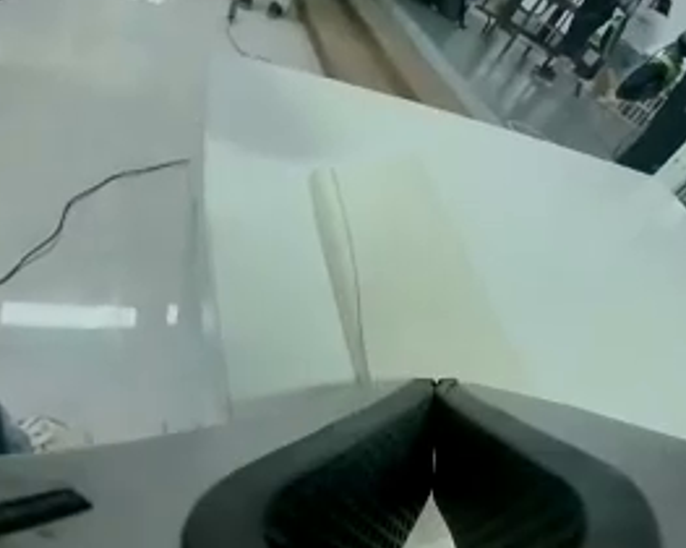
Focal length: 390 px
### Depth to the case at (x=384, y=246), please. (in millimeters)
196

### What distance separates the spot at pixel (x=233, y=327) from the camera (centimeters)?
14.6

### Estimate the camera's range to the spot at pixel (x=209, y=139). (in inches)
7.8

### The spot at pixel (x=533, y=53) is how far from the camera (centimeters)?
335.3

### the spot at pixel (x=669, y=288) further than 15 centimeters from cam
yes

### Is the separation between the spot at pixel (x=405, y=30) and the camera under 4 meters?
yes

